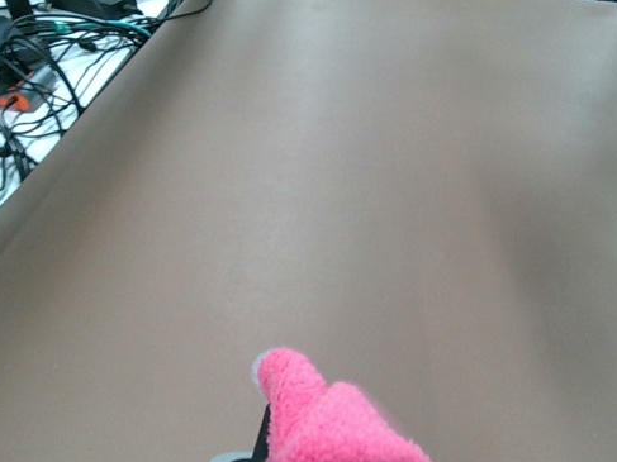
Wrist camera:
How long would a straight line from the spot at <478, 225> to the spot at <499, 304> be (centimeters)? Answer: roughly 12.3 cm
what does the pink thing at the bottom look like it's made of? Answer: Soft, fuzzy fabric
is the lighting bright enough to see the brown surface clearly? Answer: Yes, fairly bright and even
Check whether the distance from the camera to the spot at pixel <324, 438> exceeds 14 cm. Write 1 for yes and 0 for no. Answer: 0
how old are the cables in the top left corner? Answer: Can't tell from the photo
